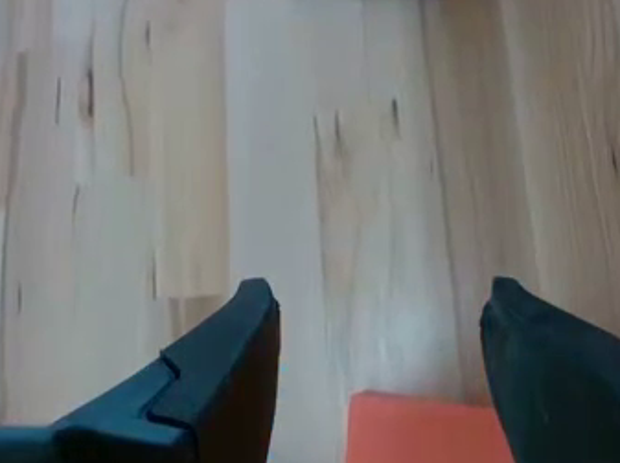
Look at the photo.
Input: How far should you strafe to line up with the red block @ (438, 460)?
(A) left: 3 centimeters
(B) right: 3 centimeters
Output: (B)
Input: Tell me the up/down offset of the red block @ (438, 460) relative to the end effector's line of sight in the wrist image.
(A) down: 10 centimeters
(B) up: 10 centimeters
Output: (A)
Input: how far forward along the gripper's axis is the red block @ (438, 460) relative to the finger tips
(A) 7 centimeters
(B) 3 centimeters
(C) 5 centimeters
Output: (A)
